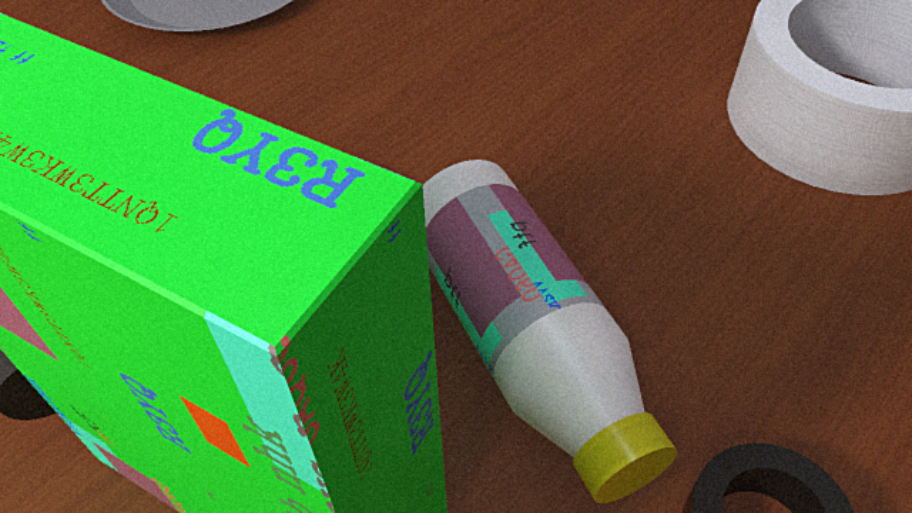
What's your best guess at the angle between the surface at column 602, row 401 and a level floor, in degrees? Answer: 23
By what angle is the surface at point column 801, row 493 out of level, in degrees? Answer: 90
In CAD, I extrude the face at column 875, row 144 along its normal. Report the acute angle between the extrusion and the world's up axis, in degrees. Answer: 90
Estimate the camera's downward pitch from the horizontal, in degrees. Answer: 50
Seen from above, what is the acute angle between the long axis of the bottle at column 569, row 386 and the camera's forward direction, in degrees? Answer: 24
